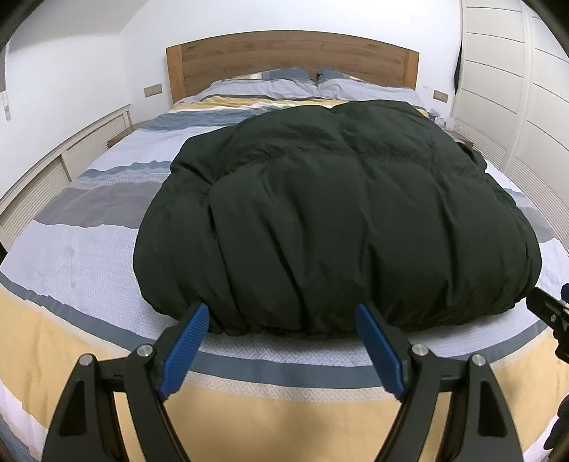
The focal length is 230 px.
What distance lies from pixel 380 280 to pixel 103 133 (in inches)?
73.91

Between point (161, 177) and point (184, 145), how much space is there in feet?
0.64

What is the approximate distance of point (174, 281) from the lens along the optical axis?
0.16m

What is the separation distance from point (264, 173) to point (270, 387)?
0.614ft

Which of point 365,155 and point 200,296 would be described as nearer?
point 200,296

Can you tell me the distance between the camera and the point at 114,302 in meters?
0.23

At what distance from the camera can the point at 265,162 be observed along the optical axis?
0.20 metres

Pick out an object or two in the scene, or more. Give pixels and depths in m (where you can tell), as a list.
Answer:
- striped bedspread [81, 259]
- low white slatted panel [63, 160]
- wooden headboard [293, 56]: 1.235 m

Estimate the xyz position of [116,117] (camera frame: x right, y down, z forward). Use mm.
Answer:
(-1318, -920, 1264)

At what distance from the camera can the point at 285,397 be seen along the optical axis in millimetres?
159

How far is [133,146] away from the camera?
0.65m

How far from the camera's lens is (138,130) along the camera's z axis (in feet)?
2.47

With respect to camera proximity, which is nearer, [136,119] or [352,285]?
[352,285]

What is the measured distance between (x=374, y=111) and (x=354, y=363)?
0.28 metres

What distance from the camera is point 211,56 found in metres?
1.20

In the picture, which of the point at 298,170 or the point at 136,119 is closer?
the point at 298,170

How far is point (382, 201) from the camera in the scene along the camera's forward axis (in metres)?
0.15

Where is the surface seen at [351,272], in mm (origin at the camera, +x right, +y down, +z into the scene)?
(45, 27, 146)
